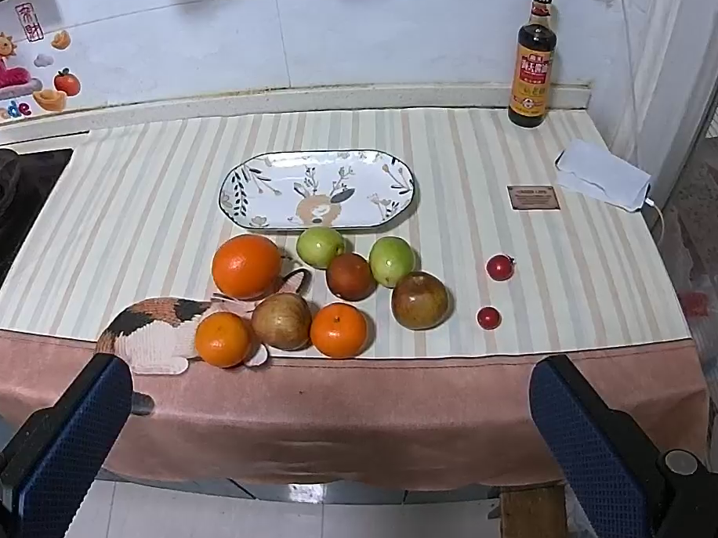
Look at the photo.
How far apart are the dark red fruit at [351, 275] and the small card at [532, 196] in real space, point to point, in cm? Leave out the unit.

31.6

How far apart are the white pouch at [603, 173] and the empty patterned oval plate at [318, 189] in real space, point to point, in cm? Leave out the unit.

45.1

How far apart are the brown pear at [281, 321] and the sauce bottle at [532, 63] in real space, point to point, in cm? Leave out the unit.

55.3

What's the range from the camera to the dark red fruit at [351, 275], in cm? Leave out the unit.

56.5

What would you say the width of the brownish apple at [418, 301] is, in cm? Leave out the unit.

6.8

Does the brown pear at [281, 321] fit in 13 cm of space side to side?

Yes

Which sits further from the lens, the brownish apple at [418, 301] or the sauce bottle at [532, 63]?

sauce bottle

